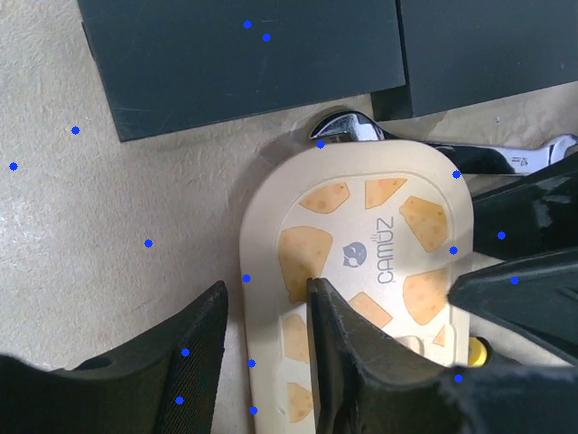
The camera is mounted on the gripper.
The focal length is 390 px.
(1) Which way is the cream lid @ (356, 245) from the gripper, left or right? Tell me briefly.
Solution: My answer: right.
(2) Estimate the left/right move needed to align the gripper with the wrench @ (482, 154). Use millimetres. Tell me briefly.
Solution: That's 101mm to the right.
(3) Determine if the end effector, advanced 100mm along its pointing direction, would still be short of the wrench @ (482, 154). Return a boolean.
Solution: False
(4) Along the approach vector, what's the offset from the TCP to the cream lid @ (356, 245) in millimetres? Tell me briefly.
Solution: 14mm along the approach axis.
